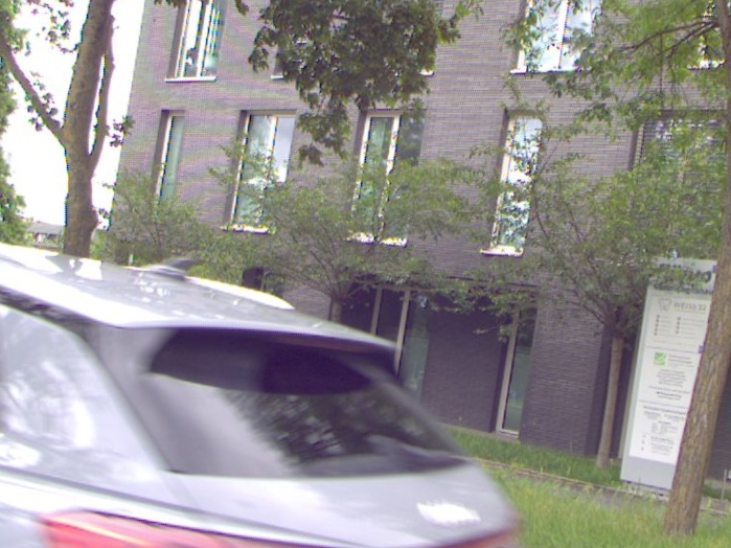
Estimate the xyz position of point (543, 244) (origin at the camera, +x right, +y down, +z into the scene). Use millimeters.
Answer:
(2690, -419, 15759)

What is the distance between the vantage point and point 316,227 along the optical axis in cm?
1837

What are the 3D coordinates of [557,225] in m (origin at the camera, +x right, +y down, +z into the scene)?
(2.89, -0.69, 15.61)

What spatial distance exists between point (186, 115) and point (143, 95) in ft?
5.69

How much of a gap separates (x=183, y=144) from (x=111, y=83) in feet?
39.5

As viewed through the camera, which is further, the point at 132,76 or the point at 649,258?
the point at 132,76

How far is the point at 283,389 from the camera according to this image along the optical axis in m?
1.93

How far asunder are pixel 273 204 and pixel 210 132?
7.56 meters

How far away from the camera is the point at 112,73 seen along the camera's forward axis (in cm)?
1351

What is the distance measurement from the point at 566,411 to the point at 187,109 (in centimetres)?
1225

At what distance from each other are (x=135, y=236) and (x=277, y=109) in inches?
191

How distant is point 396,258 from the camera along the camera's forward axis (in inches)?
778

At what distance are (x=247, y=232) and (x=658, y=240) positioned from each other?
8558mm

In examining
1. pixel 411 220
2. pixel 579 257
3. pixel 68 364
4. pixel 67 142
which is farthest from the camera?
pixel 411 220

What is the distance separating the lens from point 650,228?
47.6 ft

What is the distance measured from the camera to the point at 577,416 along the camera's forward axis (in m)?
18.5

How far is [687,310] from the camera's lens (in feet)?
44.5

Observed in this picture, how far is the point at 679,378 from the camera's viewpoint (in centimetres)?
1348

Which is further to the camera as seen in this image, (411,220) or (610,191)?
(411,220)

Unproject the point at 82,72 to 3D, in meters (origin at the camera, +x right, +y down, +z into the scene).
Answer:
(-3.25, -2.20, 11.91)

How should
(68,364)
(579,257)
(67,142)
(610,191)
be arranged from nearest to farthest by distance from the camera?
(68,364)
(67,142)
(579,257)
(610,191)

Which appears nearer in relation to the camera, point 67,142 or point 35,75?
point 67,142

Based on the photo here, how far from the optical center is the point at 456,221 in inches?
649
